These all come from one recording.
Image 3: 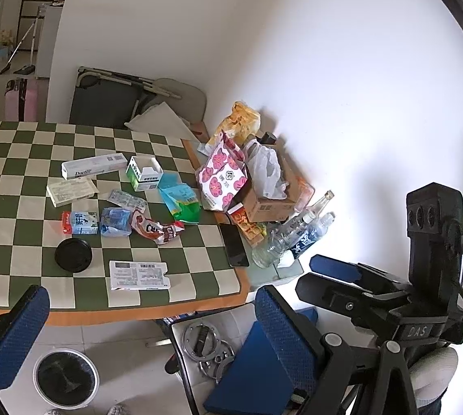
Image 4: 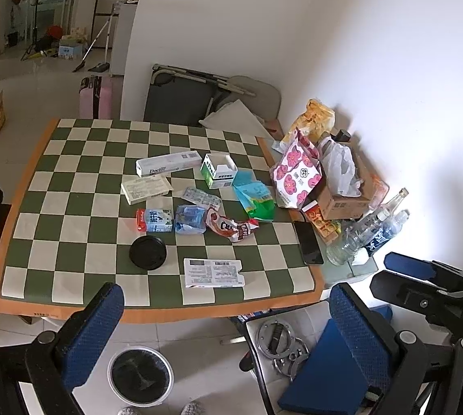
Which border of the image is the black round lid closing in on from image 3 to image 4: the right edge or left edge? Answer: Right edge.
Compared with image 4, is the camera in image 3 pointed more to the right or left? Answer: Right.
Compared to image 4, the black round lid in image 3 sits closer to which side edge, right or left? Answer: Left.
